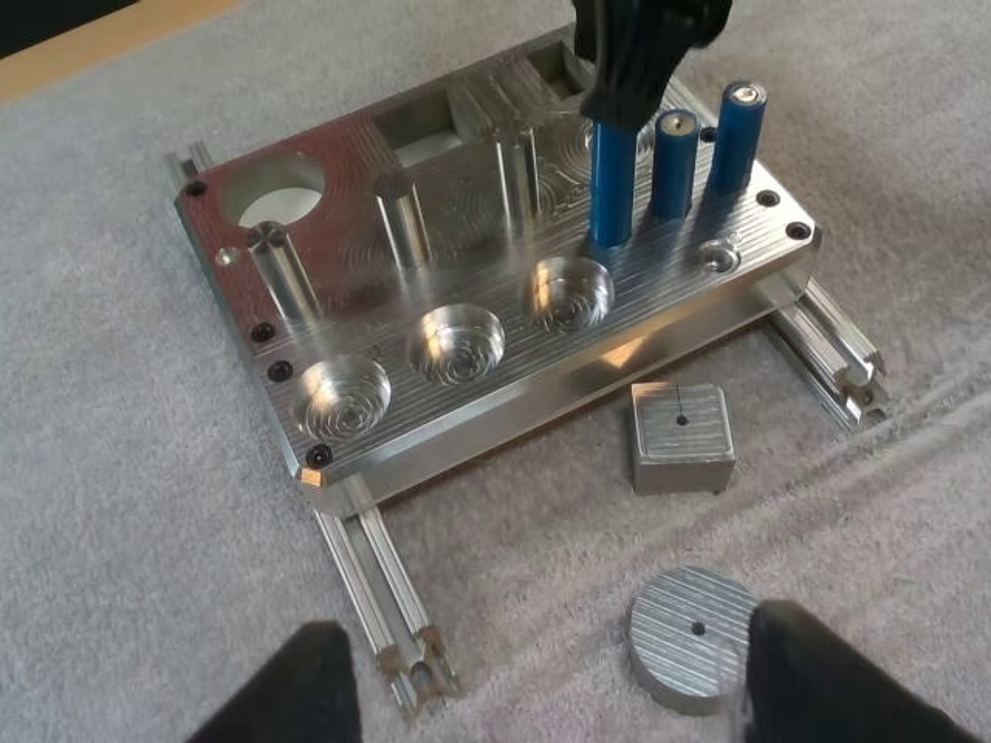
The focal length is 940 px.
[request] Quick check: width of the square metal block @ (683, 440)? (Unit: centimeters)
[reply] 3.9
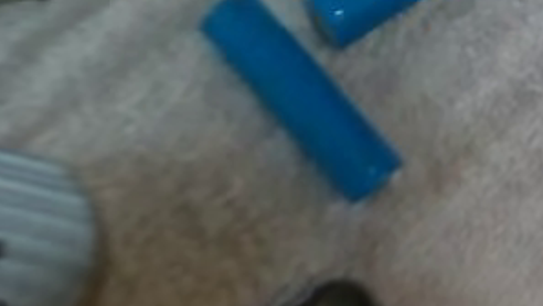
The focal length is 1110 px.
[request] Quick check: width of the blue cylinder @ (333, 134)? (Unit: centimeters)
[reply] 1.8
